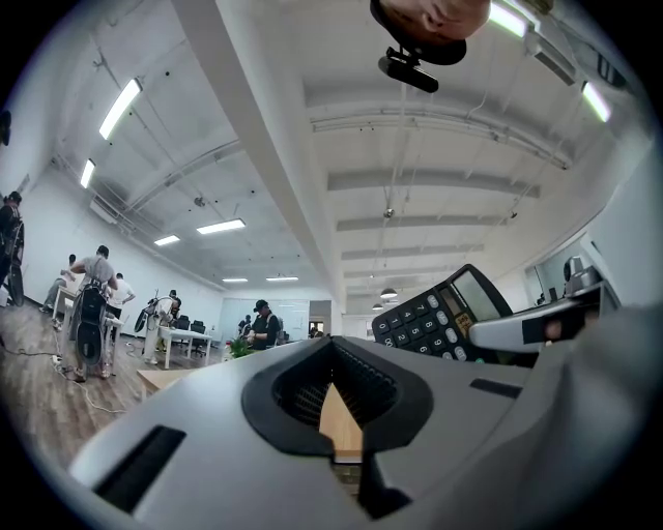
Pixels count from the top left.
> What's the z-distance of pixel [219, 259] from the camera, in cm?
approx. 572.5 cm
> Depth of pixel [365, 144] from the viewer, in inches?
approx. 84.0 in
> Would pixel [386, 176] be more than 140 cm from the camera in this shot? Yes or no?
yes
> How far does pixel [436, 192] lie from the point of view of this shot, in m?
approx. 2.935 m
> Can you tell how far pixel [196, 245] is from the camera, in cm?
approx. 472.0 cm
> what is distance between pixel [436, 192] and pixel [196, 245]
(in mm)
approx. 7612 mm
